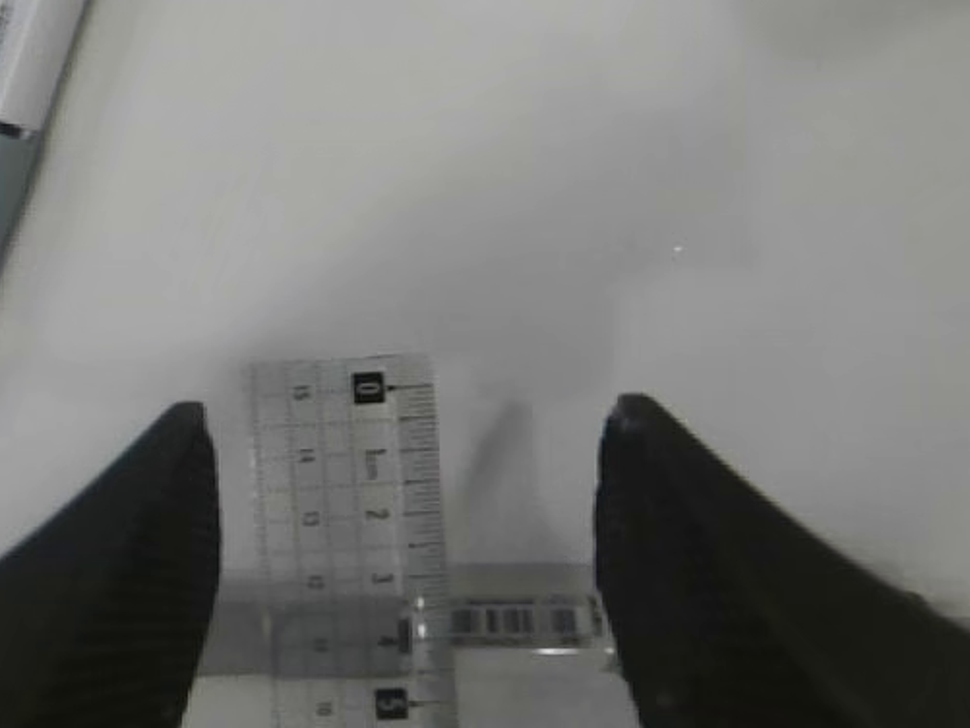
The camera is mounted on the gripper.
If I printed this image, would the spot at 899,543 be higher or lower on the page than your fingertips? lower
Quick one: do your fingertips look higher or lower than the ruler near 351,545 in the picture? higher
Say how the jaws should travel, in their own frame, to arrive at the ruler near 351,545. left 0.8 cm, down 4.0 cm and forward 2.3 cm
